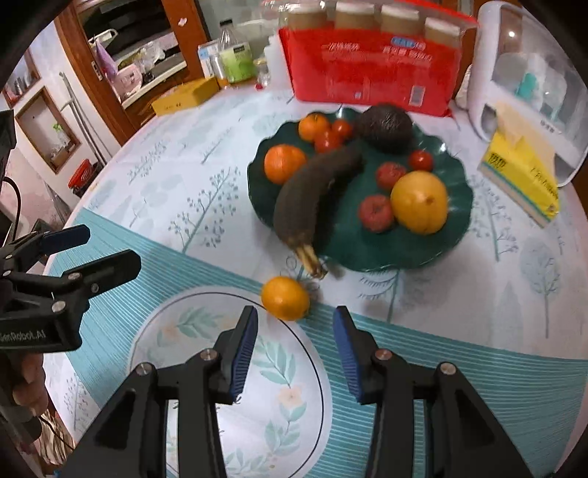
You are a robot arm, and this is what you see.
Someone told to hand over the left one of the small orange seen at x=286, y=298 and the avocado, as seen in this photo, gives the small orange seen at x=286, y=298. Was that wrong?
No
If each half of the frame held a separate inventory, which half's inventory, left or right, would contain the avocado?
Right
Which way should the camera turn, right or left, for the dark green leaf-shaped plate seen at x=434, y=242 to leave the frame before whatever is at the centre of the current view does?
Left
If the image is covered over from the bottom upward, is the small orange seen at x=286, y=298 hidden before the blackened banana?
Yes
